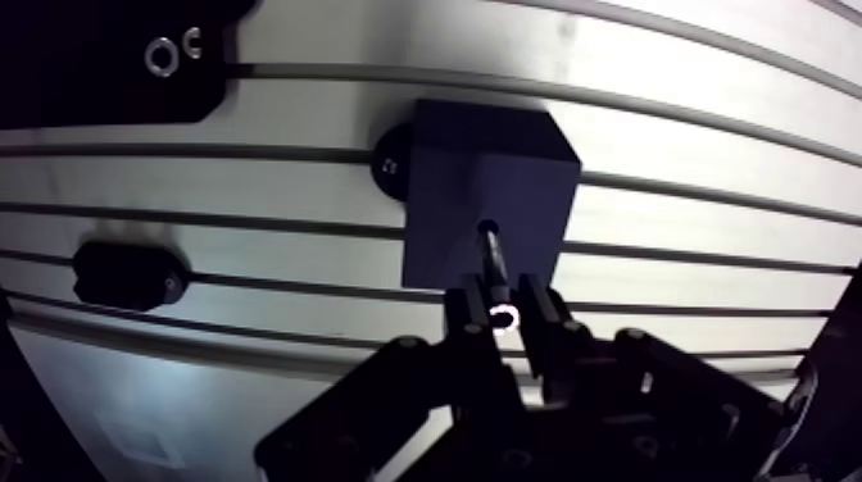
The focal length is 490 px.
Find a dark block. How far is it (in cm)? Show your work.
Pixel: (495, 163)
Endpoints: (409, 192), (570, 206)
Size in the image = sqrt((570 - 409)^2 + (206 - 192)^2) = 162 px
Real size: about 7.2 cm
Distance from the camera = focal length * real size / size in the image = 490 * 7.2 / 162 = 21.8 cm
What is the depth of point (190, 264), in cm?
32.8
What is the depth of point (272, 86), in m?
0.257
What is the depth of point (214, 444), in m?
0.438
